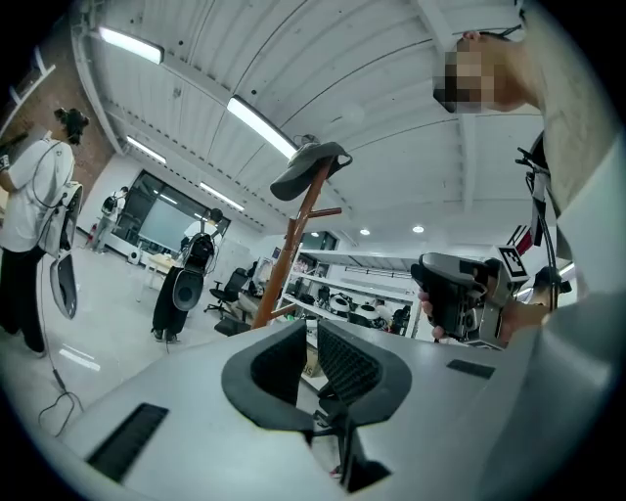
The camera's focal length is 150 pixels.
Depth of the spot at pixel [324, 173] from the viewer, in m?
0.43 m from the camera.
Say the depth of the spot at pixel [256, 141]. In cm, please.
Approximately 180 cm.
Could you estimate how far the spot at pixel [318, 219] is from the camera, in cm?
The spot at pixel [318, 219] sits about 347 cm away.
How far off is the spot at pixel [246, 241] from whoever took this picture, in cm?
513 cm from the camera.
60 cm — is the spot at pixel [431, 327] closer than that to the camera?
No
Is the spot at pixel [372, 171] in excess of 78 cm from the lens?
Yes
